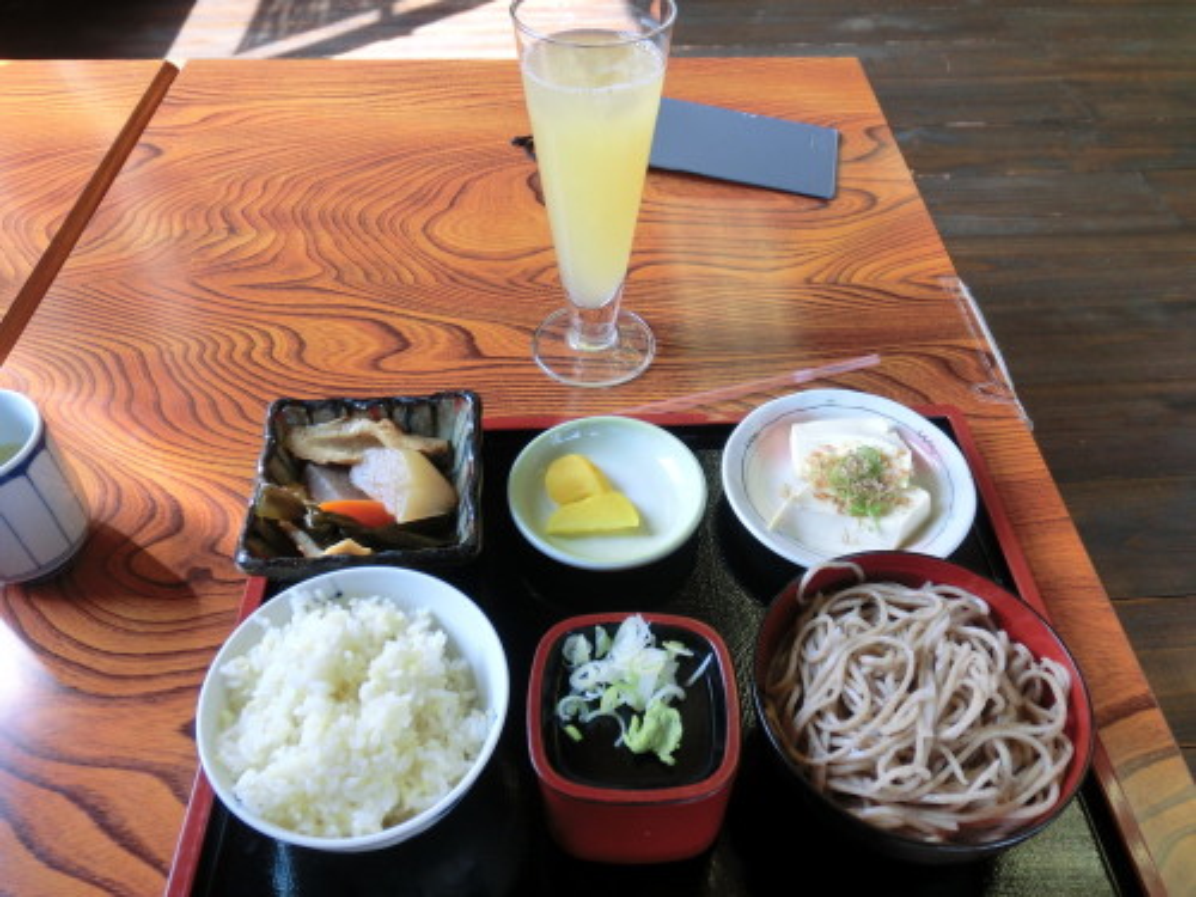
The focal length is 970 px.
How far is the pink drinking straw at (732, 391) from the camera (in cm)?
57.5
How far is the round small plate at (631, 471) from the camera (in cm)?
52.0
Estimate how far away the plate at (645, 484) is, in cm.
52.0
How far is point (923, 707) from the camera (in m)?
0.384
